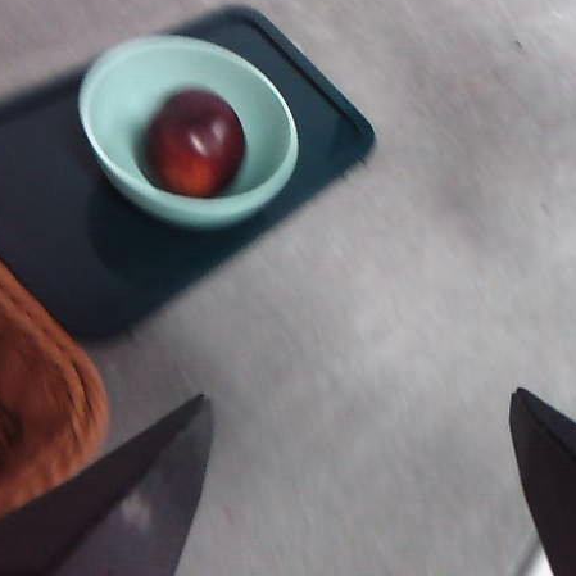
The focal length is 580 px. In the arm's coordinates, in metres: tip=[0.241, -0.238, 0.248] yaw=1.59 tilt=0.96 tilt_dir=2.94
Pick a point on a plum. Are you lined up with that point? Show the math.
Plum: at (196, 140)
Going straight down, the gripper lands at: (237, 549)
Offset right in the image ≈ -0.056 m
Offset up in the image ≈ 0.210 m
Image right, in the arm's axes = (cos(yaw), sin(yaw)) = (cos(1.59), sin(1.59)) = (-0.019, 1.000)
Image up, in the arm's axes = (-sin(yaw), cos(yaw)) = (-1.000, -0.019)
Move = offset right * image right + offset up * image up = -0.056 * (-0.019, 1.000) + 0.210 * (-1.000, -0.019) = (-0.209, -0.060) m
Goal = tip + move = (0.241, -0.238) + (-0.209, -0.060) = (0.032, -0.298) m
Length of the move = sqrt((-0.209)^2 + (-0.060)^2) = 0.217 m
Lined up (within 0.02 m)? 0.217 >= 0.02, so no
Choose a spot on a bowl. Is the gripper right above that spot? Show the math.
Bowl: at (266, 103)
Going straight down, the gripper lands at: (237, 549)
Offset right in the image ≈ -0.018 m (measured parallel to the ground, though from here the point appears right of the landing spot)
Offset up in the image ≈ 0.260 m
Image right, in the arm's axes = (cos(yaw), sin(yaw)) = (cos(1.59), sin(1.59)) = (-0.019, 1.000)
Image up, in the arm's axes = (-sin(yaw), cos(yaw)) = (-1.000, -0.019)
Move = offset right * image right + offset up * image up = -0.018 * (-0.019, 1.000) + 0.260 * (-1.000, -0.019) = (-0.260, -0.023) m
Goal = tip + move = (0.241, -0.238) + (-0.260, -0.023) = (-0.019, -0.261) m
Length of the move = sqrt((-0.260)^2 + (-0.023)^2) = 0.261 m
Lined up (within 0.02 m)? 0.261 >= 0.02, so no
